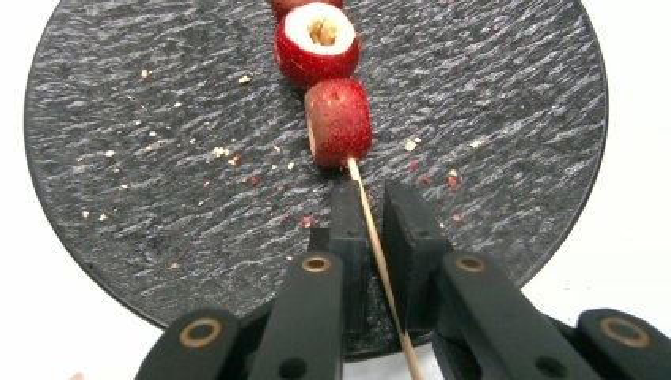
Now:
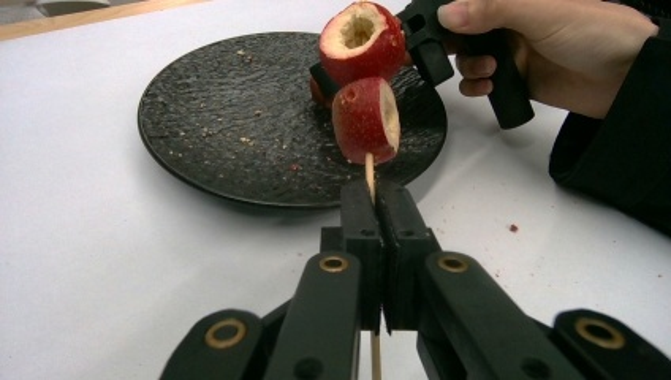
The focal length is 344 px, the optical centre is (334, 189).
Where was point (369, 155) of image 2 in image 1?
moved
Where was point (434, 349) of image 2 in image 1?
on the gripper
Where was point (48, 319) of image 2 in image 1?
out of view
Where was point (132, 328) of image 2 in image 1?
out of view
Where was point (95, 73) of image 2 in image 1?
out of view
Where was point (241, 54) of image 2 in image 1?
out of view
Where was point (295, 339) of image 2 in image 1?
on the gripper
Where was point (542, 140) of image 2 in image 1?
out of view
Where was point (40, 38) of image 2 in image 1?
out of view
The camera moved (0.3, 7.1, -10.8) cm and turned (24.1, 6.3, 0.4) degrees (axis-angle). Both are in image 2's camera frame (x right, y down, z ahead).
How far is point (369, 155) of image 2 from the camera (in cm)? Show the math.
Match in image 1: it moved, so can't triangulate
Depth ≈ 12.6 cm
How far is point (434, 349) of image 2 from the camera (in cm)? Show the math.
Match in image 1: it moves with the camera, so can't triangulate
Depth ≈ 7.1 cm
